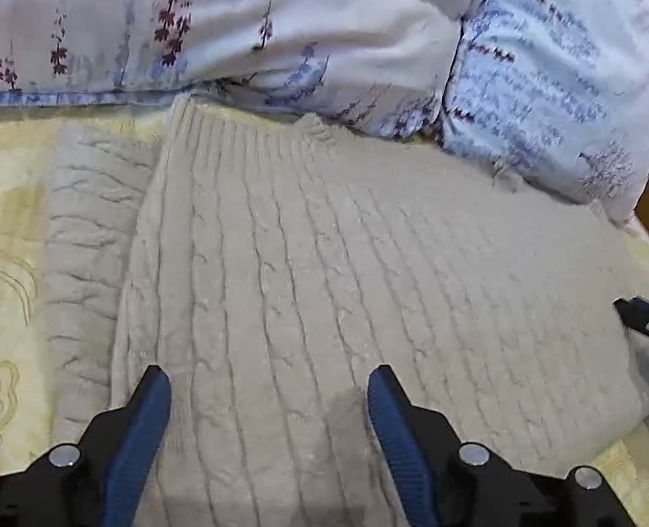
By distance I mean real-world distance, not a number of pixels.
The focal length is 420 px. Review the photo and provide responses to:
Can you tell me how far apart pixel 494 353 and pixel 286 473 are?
11.2 centimetres

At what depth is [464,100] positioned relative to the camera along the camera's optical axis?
0.326 metres

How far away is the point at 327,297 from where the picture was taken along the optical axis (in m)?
0.156

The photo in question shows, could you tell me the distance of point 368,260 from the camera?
179mm

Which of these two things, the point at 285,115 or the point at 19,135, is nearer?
the point at 19,135

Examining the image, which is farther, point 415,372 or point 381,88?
point 381,88

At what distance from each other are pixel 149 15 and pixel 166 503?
8.84 inches

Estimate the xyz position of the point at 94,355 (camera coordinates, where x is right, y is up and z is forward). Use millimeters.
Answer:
(-69, -28, 110)

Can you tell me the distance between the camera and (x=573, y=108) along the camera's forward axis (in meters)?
0.332

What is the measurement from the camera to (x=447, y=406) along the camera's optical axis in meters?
0.145

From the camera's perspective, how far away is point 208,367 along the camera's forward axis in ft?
0.392

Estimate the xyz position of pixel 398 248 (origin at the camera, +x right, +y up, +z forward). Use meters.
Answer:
(0.035, 0.007, 0.193)

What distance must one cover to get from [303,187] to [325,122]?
0.104 meters

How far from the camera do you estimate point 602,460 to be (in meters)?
0.171

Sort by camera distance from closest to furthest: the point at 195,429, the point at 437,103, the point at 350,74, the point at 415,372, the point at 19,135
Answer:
the point at 195,429
the point at 415,372
the point at 19,135
the point at 350,74
the point at 437,103

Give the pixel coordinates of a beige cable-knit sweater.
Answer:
(340, 293)

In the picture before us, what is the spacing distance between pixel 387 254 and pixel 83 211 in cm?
13.0

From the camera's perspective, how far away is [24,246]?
0.141 m
